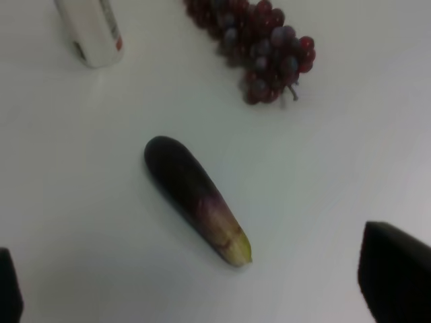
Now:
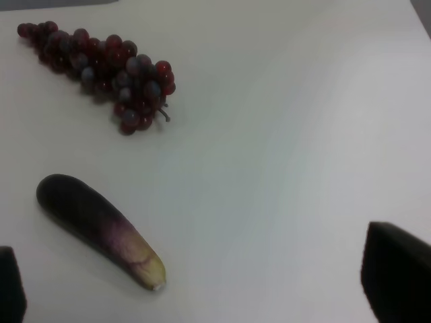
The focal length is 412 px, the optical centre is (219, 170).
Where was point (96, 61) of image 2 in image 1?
[241, 23]
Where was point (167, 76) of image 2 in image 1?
[308, 53]
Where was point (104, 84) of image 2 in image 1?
[242, 48]
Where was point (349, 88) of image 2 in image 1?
out of view
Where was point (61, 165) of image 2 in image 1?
[183, 117]
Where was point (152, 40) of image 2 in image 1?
[300, 12]
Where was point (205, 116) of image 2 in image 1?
[333, 104]
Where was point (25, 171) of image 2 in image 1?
[150, 114]
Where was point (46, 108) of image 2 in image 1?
[182, 60]
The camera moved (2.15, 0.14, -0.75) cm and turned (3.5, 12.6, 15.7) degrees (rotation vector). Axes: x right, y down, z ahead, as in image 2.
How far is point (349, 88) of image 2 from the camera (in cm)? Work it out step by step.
Match in image 1: out of view, so can't triangulate
Depth ≈ 51.1 cm
